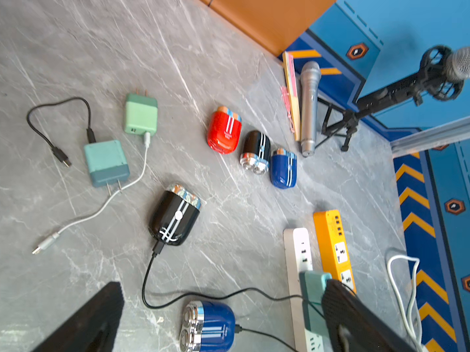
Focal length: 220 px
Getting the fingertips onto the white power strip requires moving 5.4 inches to the right, 12.0 inches down and 5.3 inches forward.
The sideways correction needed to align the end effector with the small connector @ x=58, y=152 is 7.4 inches to the left.
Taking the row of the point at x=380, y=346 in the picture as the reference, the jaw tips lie above it.
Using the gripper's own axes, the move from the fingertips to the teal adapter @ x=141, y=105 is 4.4 inches to the left, 1.0 inches up and 9.4 inches forward.
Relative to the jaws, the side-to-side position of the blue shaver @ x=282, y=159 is 4.3 inches to the right.
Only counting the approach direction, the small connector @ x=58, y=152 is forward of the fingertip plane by 6.7 inches.
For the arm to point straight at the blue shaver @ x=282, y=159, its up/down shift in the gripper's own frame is 3.3 inches down.
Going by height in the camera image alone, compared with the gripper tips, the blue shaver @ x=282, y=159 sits higher.
